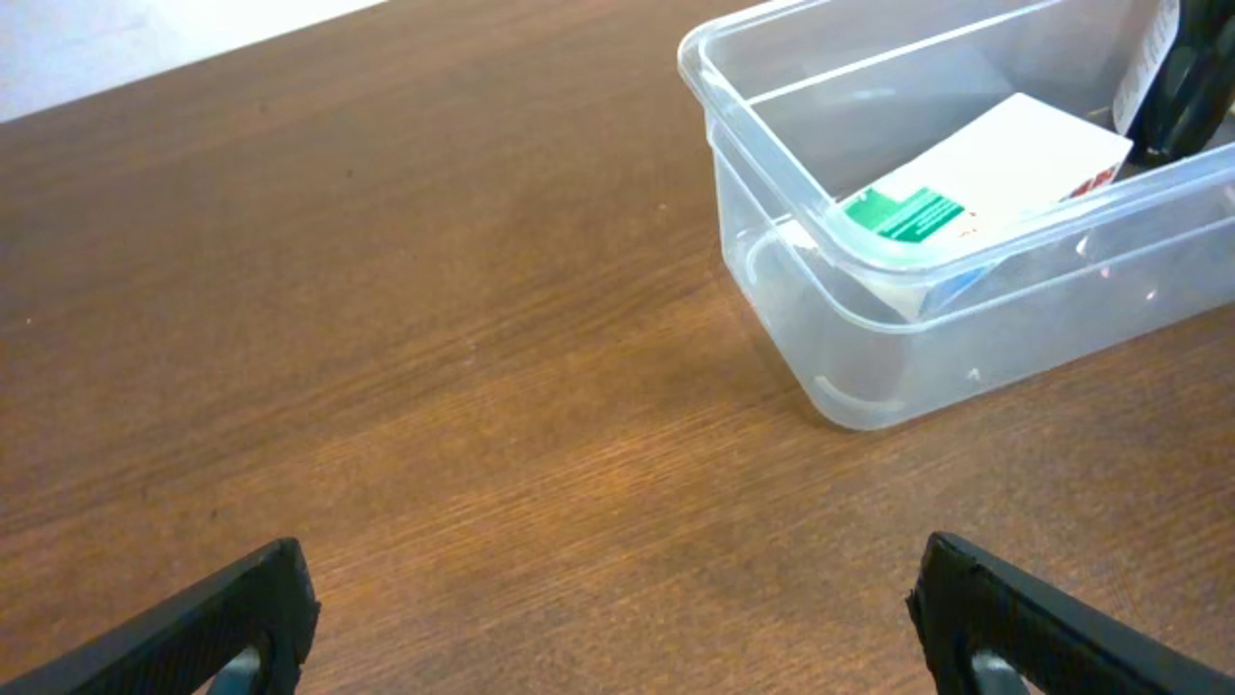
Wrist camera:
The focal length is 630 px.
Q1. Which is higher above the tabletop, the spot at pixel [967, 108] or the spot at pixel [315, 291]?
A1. the spot at pixel [967, 108]

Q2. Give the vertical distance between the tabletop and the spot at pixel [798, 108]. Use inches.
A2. roughly 2.4 inches

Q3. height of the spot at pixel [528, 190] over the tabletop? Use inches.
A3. roughly 0.0 inches

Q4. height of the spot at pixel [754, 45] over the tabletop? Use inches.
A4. roughly 3.6 inches

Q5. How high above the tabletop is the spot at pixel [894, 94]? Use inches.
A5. roughly 2.0 inches

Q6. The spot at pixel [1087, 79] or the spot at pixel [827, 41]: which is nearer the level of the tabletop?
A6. the spot at pixel [1087, 79]

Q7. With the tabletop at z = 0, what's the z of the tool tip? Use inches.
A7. roughly 4.4 inches

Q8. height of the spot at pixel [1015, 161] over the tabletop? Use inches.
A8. roughly 1.3 inches

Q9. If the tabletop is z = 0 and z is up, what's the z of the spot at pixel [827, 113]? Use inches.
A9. roughly 2.1 inches

